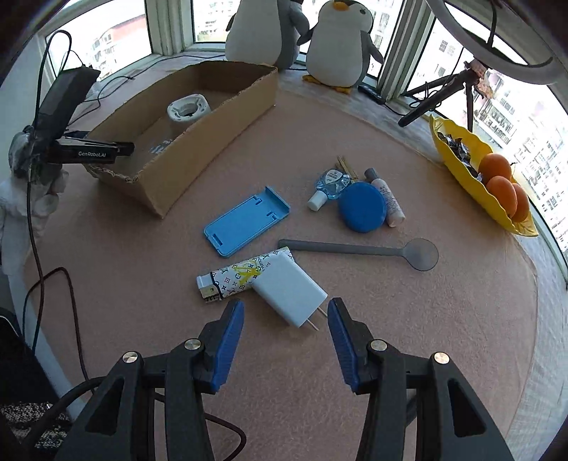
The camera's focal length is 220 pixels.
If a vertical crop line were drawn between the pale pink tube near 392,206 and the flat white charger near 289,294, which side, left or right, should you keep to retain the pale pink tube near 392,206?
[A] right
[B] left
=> [A]
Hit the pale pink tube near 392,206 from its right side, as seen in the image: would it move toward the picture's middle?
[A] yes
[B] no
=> [A]
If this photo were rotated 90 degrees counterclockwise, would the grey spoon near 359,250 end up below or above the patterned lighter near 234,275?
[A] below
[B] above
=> [B]
